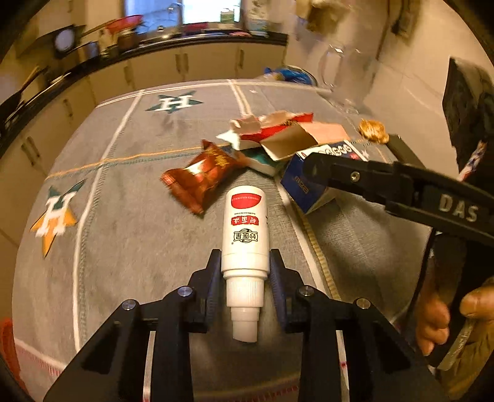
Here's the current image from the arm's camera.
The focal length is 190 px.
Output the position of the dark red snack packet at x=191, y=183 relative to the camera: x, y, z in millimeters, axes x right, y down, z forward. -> (-45, -18, 154)
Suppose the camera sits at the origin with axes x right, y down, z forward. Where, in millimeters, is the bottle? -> (0, 18, 110)
